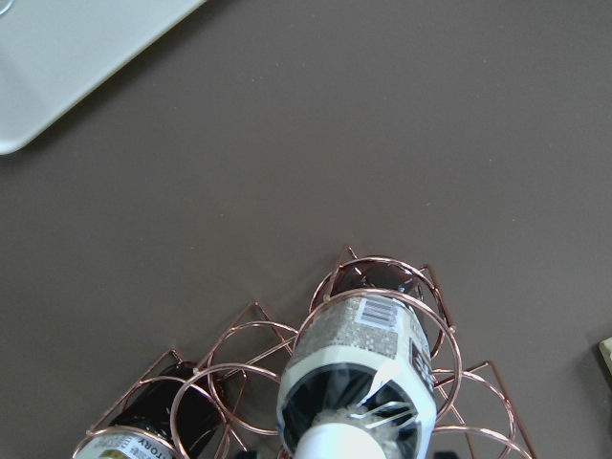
Q: Between pixel (52, 371) and pixel (114, 143), what's closest to the camera?
A: pixel (114, 143)
Q: How far does pixel (513, 250) lie from the point of view of this shot in cm?
A: 33.3
Q: What distance is pixel (532, 199) from the camera at in cm?
A: 32.2
Q: How far into the scene is pixel (68, 246), counting from the camera in cm?
A: 35.2
